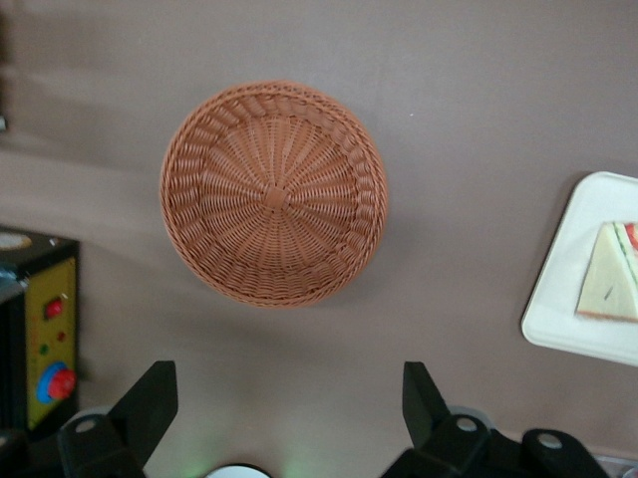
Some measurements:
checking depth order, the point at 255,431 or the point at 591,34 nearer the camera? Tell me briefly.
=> That would be the point at 591,34.
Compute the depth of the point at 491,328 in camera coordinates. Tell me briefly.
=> Around 0.591 meters.
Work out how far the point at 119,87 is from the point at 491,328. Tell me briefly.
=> They're about 0.636 meters apart.
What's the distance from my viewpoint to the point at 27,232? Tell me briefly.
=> 0.563 meters or so.
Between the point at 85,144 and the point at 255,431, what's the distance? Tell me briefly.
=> ~0.523 meters
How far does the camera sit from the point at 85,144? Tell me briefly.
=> Around 0.537 meters.
